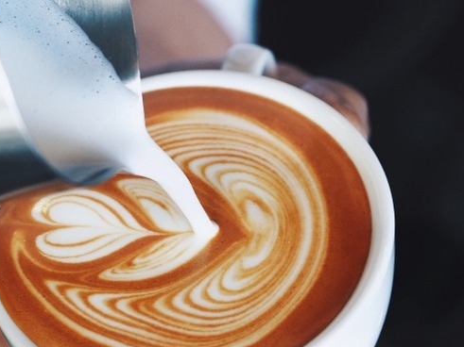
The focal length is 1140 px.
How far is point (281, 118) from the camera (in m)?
0.304
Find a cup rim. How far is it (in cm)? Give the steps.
Location: (371, 265)
Opposite edges: (11, 344), (377, 160)
Apparent span = √((377 - 11)² + (344 - 160)²) = 410 px
True span ≈ 10.0 cm
Depth = focal length · true span / apparent span = 1140 · 10.0 / 410 = 27.8 cm
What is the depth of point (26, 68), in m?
0.241
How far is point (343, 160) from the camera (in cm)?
28.8
